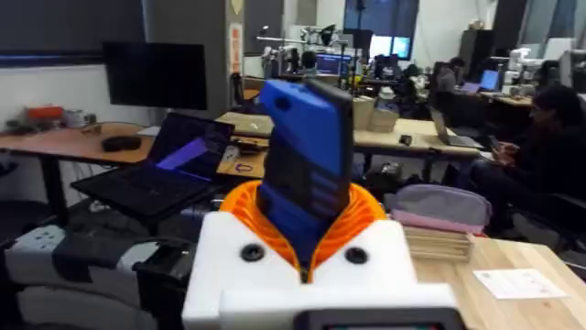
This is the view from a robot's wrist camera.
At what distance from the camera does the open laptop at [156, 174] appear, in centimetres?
About 106.7 cm from the camera.
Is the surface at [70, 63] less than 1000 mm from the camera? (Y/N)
N
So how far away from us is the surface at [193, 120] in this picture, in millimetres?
1157 mm or so.
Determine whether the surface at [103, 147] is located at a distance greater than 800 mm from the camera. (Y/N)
Y
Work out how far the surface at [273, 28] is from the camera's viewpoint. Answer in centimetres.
I'd say 543.3 cm.
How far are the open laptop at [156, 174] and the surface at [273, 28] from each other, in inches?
roughly 192.2 in
